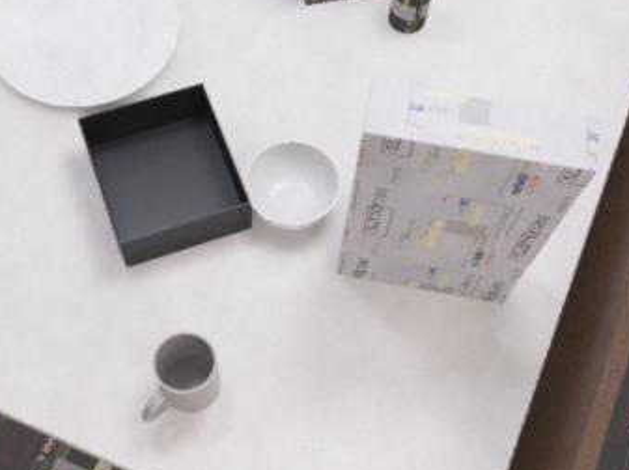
[request] Work out how far the bowl located at (292, 183) is from the camera's viewpoint. Give it in centimetres.
[reply] 104.4
[request] Given 50 cm, is the spot at pixel (49, 25) nearer the camera than that?
[reply] No
[request] The bowl located at (292, 183) is how far from the spot at pixel (585, 202) in centimetres?
[reply] 37.9
